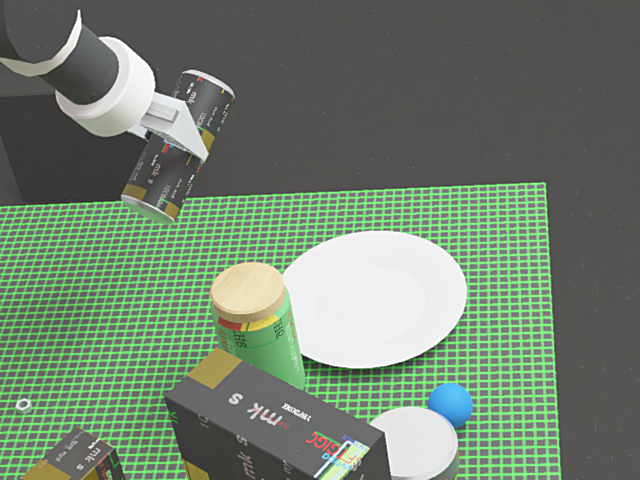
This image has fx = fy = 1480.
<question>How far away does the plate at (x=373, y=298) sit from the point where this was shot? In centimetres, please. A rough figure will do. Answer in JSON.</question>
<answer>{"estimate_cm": 144}</answer>
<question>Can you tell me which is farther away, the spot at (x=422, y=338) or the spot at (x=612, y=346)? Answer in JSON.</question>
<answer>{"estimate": "spot at (x=612, y=346)"}</answer>
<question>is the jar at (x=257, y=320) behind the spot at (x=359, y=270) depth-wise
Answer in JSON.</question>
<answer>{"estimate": false}</answer>
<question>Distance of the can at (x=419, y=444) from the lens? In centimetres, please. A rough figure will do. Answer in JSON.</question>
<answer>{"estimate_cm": 125}</answer>
